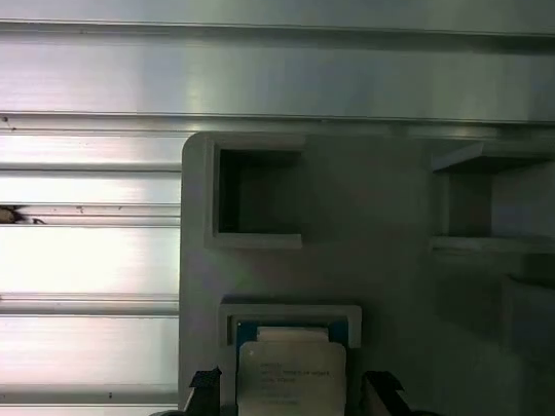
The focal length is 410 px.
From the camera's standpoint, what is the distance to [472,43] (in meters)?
0.188

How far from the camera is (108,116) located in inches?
7.02

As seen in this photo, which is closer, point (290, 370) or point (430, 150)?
point (290, 370)

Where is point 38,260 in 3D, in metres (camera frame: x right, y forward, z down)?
(-0.105, 0.174, 0.023)

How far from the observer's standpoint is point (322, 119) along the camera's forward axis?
183 millimetres

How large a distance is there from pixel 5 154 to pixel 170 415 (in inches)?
5.43

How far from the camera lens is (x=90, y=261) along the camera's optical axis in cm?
17.6

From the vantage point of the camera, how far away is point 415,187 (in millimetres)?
177

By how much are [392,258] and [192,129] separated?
10.4 cm

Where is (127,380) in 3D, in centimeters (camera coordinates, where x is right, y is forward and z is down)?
(-6.6, 17.5, 7.7)

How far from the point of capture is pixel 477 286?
178 millimetres

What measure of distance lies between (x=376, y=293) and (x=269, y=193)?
6.3cm

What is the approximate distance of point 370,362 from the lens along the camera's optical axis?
0.570 ft

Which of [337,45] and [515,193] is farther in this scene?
[337,45]

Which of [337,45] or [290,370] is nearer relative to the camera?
[290,370]

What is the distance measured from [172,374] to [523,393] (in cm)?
15.7

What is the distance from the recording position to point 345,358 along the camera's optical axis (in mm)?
159

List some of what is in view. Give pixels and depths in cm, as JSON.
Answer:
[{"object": "cpu", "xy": [289, 388], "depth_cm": 15.7}, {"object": "grey tray", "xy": [422, 305], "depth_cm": 17.6}]
